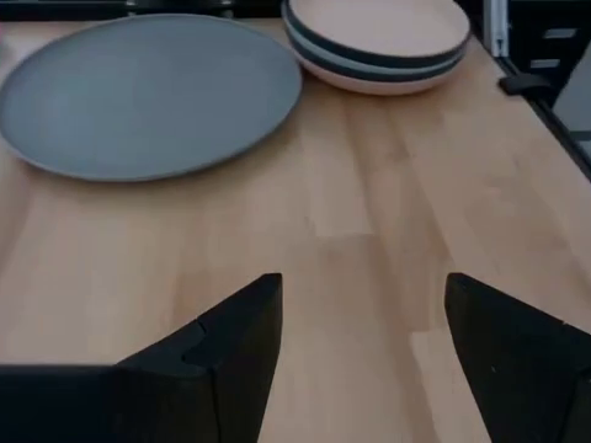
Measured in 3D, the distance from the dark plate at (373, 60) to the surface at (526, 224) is 0.20 metres.
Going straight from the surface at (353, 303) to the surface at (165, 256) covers 0.13 metres.
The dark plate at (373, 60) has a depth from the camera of 0.36 metres.
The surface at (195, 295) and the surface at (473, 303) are 0.20 metres apart.
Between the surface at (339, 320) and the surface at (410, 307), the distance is 0.05 metres.
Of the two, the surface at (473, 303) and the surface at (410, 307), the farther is the surface at (410, 307).
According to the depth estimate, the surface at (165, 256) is 0.28 metres from the camera.
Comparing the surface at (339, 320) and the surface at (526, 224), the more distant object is the surface at (526, 224).
